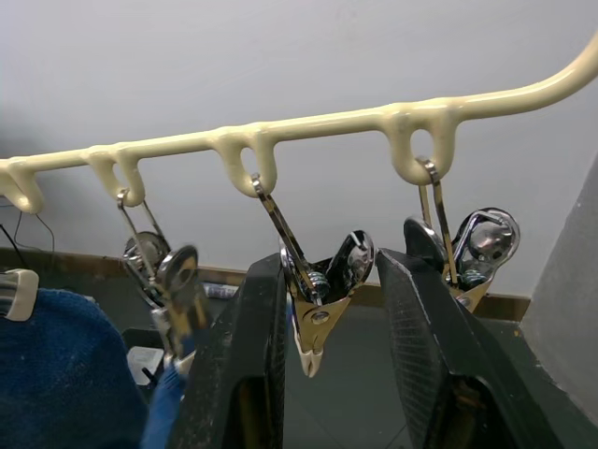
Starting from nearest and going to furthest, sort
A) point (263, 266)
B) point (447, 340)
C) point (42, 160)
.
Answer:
point (447, 340) → point (263, 266) → point (42, 160)

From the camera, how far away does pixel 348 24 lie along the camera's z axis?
0.68m

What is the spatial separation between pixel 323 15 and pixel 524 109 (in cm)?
68.7

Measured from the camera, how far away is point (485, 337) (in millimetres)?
66

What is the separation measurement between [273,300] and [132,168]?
0.08 metres

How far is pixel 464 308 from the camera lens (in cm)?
7.2

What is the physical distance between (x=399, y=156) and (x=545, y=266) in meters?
1.05

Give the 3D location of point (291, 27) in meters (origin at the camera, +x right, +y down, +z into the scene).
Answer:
(-0.015, -0.373, 0.695)

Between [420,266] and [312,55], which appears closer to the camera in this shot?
[420,266]

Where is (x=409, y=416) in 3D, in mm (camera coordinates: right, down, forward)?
(24, 42, 77)

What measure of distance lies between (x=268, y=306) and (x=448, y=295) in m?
0.04

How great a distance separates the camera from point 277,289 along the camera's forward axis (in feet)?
0.26

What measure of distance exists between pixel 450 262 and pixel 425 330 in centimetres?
4.6

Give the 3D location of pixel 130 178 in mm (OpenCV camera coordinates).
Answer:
(-58, -15, 124)

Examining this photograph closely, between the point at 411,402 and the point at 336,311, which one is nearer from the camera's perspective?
the point at 411,402

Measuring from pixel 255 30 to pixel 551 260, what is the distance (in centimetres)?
87.3

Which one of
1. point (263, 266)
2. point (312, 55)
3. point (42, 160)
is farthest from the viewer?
point (312, 55)

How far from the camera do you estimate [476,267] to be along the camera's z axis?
0.12m

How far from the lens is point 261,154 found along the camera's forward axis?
10.2 centimetres

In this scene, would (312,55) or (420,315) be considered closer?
(420,315)

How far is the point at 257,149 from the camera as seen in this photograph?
102 millimetres

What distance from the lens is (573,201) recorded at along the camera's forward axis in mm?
796

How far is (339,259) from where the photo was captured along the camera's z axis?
109mm
